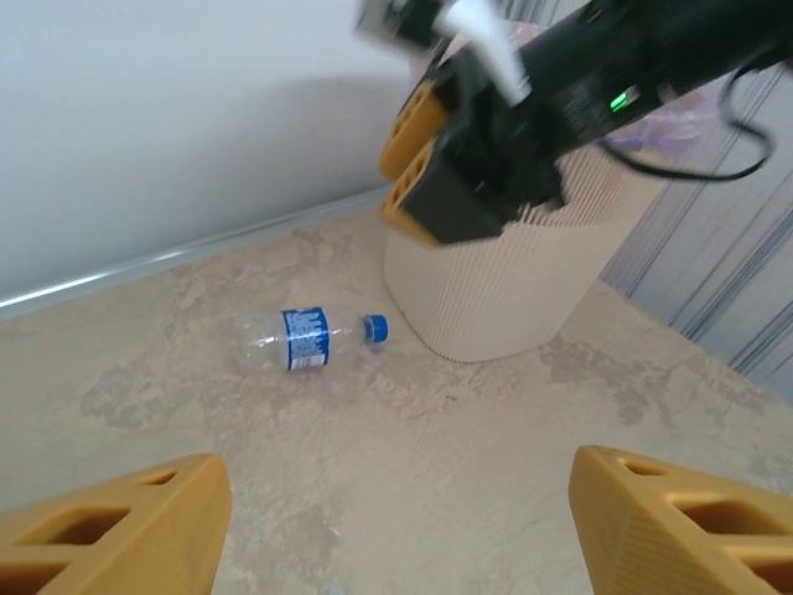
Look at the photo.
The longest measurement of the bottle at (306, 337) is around 6.1 inches.
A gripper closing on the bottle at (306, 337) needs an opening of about 2.3 inches.
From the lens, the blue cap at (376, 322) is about 20.5 inches away.
